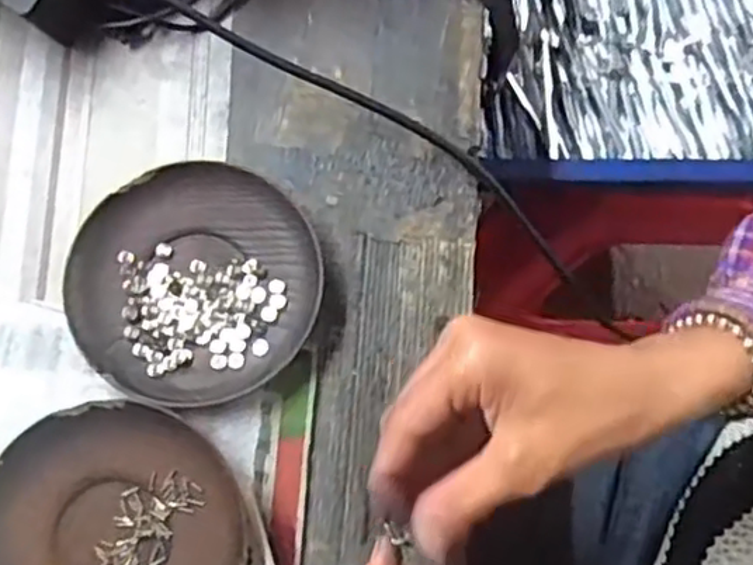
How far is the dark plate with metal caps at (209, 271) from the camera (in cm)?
38.1
